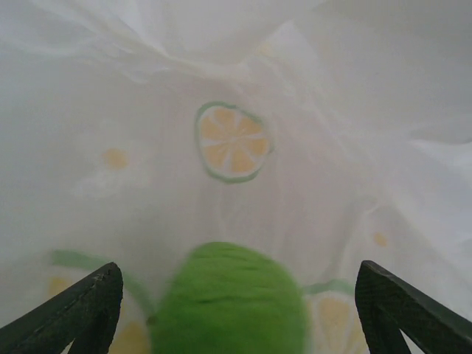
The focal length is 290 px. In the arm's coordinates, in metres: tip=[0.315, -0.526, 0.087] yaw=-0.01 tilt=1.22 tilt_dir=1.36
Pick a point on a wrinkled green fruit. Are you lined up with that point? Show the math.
Wrinkled green fruit: at (231, 302)
Spot straight below the gripper: (166, 327)
Error right in the image ≈ 0.037 m
Error up in the image ≈ 0.018 m
Image right, in the arm's axes = (cos(yaw), sin(yaw)) = (cos(-0.01), sin(-0.01)) = (1.000, -0.010)
Image up, in the arm's axes = (-sin(yaw), cos(yaw)) = (0.010, 1.000)
Move = error right · image right + error up · image up = 0.037 · (1.000, -0.010) + 0.018 · (0.010, 1.000) = (0.037, 0.018) m
Goal = tip + move = (0.315, -0.526) + (0.037, 0.018) = (0.352, -0.508) m
Length of the move = √(0.037² + 0.018²) = 0.041 m
Lined up (within 0.02 m)? 0.041 ≥ 0.02, so no
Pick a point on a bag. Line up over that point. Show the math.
Bag: at (293, 132)
Spot straight below the gripper: (166, 327)
Error right in the image ≈ 0.106 m
Error up in the image ≈ 0.199 m
Image right, in the arm's axes = (cos(yaw), sin(yaw)) = (cos(-0.01), sin(-0.01)) = (1.000, -0.010)
Image up, in the arm's axes = (-sin(yaw), cos(yaw)) = (0.010, 1.000)
Move = error right · image right + error up · image up = 0.106 · (1.000, -0.010) + 0.199 · (0.010, 1.000) = (0.108, 0.198) m
Goal = tip + move = (0.315, -0.526) + (0.108, 0.198) = (0.423, -0.328) m
Length of the move = √(0.108² + 0.198²) = 0.226 m
Lined up already (within 0.02 m)? 0.226 ≥ 0.02, so no
